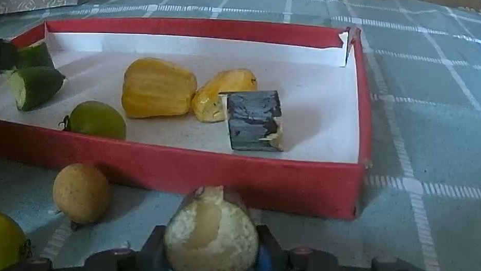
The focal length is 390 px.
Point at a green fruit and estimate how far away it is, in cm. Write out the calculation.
Pixel: (98, 120)
Edge pixels: (69, 114), (125, 124)
Span in the image = √((125 - 69)² + (124 - 114)²) = 57 px
True span ≈ 3.3 cm
Distance = focal length × true span / span in the image = 390 × 3.3 / 57 = 22.6 cm
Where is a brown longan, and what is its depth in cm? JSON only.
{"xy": [80, 193], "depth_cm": 17.4}
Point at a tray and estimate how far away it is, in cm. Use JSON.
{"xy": [170, 157], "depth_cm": 17.9}
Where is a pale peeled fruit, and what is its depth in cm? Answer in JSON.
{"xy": [212, 247], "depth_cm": 11.1}
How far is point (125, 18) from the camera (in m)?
0.356
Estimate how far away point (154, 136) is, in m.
0.245
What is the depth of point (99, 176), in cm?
18.3
